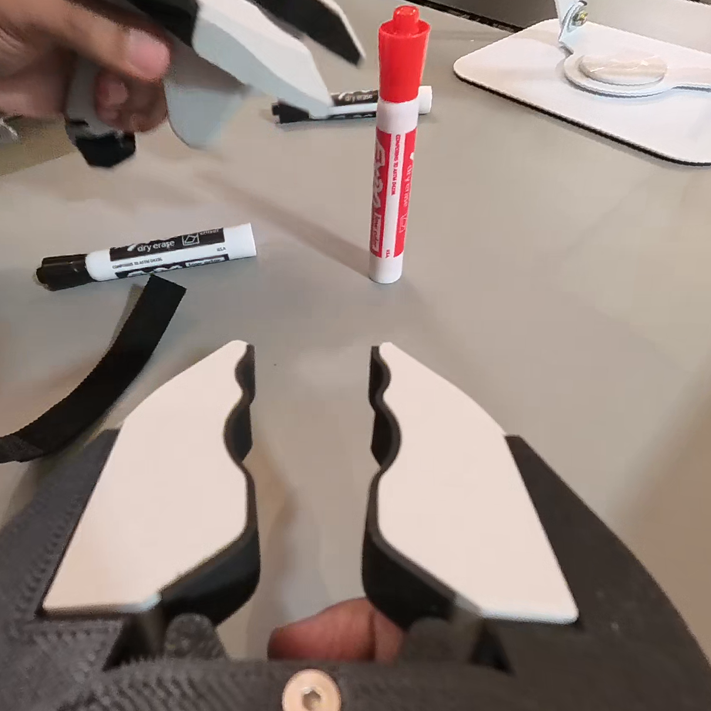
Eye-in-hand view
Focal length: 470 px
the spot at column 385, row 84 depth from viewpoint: 19.0 centimetres
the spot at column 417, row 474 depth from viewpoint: 8.6 centimetres
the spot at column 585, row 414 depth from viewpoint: 21.4 centimetres
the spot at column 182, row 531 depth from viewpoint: 7.0 centimetres
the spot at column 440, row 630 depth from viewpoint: 6.0 centimetres
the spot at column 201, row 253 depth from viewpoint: 26.2 centimetres
